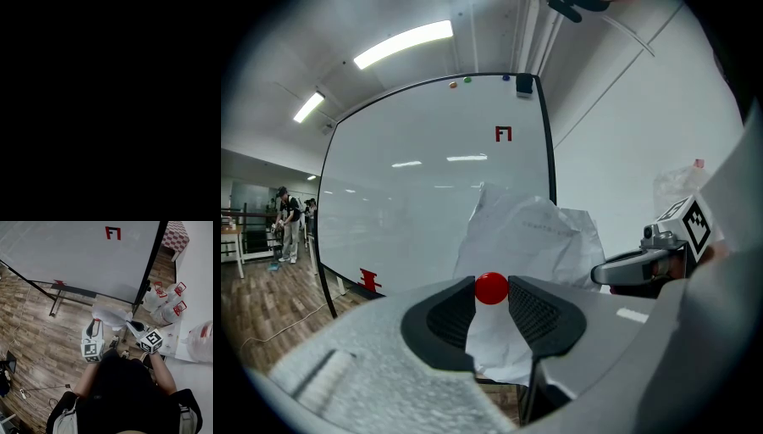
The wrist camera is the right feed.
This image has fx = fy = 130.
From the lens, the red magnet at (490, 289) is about 10 cm away.
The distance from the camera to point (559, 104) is 132 cm.
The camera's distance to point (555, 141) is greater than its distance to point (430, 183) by 124 cm.
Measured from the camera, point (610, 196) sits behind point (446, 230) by 44 cm.
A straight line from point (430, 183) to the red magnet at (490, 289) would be 35 cm long.
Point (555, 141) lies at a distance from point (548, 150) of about 170 cm.
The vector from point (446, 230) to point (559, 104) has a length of 213 cm.
